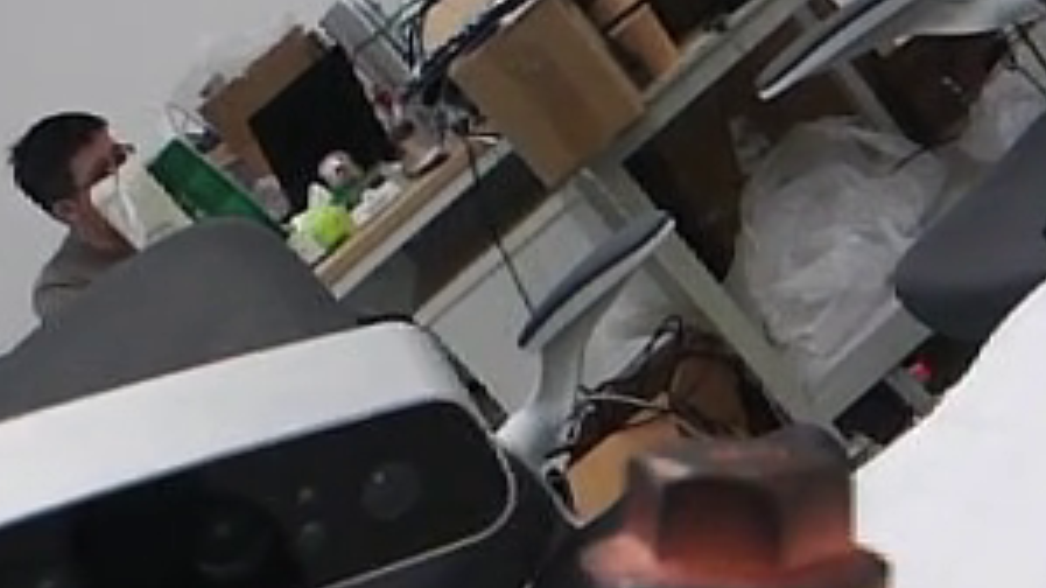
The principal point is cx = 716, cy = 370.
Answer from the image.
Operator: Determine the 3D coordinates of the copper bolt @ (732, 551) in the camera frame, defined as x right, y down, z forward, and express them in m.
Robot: (0.000, 0.011, 0.102)
